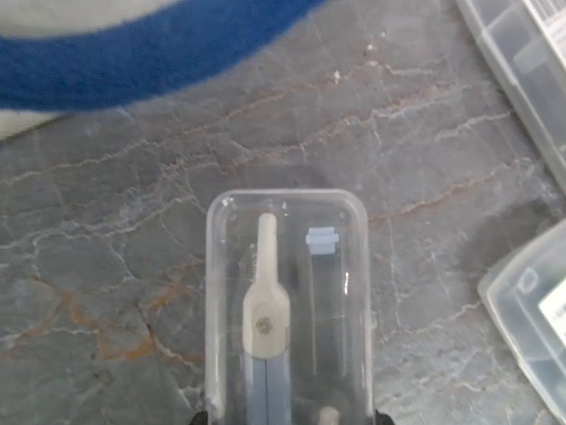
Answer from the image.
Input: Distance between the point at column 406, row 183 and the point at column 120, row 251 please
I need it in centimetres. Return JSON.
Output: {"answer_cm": 8.9}
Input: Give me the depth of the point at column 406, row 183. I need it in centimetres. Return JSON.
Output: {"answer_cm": 10.7}
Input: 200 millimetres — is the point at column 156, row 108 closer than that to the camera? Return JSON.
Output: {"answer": true}
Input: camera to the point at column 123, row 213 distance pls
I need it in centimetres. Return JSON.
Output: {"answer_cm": 9.9}
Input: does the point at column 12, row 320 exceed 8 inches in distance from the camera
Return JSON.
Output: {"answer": false}
